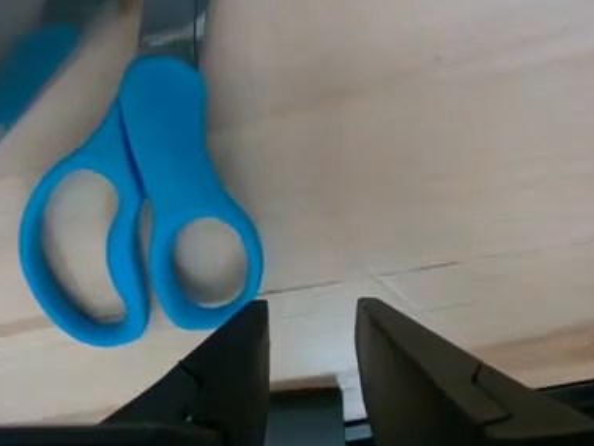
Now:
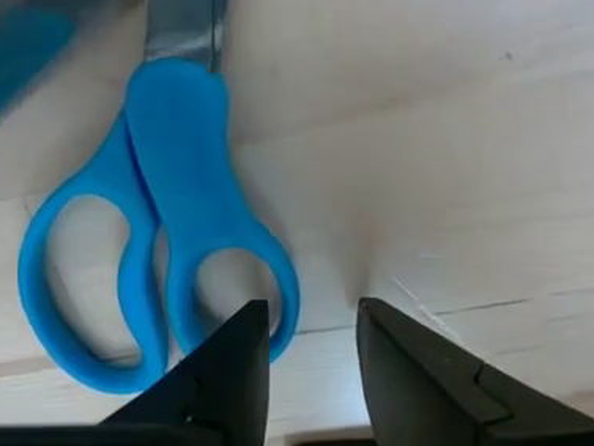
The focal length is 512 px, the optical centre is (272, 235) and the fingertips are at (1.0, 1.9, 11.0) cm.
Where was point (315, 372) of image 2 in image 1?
[278, 328]
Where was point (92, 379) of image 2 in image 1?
[84, 335]
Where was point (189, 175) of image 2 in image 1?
[172, 154]
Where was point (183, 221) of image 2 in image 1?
[165, 194]
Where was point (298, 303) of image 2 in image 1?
[262, 267]
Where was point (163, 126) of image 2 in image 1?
[151, 113]
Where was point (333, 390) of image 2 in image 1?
[293, 344]
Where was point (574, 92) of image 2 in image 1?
[491, 88]
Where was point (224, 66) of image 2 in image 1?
[204, 64]
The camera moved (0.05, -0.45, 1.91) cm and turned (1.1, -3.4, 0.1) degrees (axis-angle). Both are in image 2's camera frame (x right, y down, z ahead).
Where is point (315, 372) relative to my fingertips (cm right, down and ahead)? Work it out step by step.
In image 1: (278, 328)
Lens distortion: small
Corrected for the turn = (278, 328) rotated by (-1.1, 3.4, -0.1) degrees = (309, 338)
Disparity in y = 338 - 372 = -34 px
Pixels from centre = 338 - 235 = 103 px
Depth = (focal length * move down - pixels from centre * move ahead) / disparity = (512 * (-0.45) - 103 * 1.91) / (-34) = (-230.4 - 196.73) / (-34) = -427.13 / (-34) = 12.6 cm
Right of the camera = (x - centre x) * depth / focal length = (315 - 272) * 12.6 / 512 = 1.1 cm
Down from the camera = (y - centre y) * depth / focal length = (372 - 235) * 12.6 / 512 = 3.4 cm
From the fingertips = (right, down, depth) - fingertips = (1.1, 3.4, 12.6) - (1.0, 1.9, 11.0) = (0.1, 1.5, 1.6) cm
Between the fingers? no
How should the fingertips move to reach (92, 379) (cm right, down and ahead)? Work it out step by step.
In image 1: (84, 335)
Lens distortion: small
Corrected for the turn = (84, 335) rotated by (-1.1, 3.4, -0.1) degrees = (117, 343)
Disparity in y = 343 - 379 = -36 px
Pixels from centre = 343 - 235 = 108 px
Depth = (focal length * move down - pixels from centre * move ahead) / disparity = (512 * (-0.45) - 108 * 1.91) / (-36) = (-230.4 - 206.28) / (-36) = -436.68 / (-36) = 12.1 cm
Right of the camera = (x - centre x) * depth / focal length = (92 - 272) * 12.1 / 512 = -4.3 cm
Down from the camera = (y - centre y) * depth / focal length = (379 - 235) * 12.1 / 512 = 3.4 cm
From the fingertips = (right, down, depth) - fingertips = (-4.3, 3.4, 12.1) - (1.0, 1.9, 11.0) = (-5.3, 1.5, 1.1) cm
Between the fingers? no
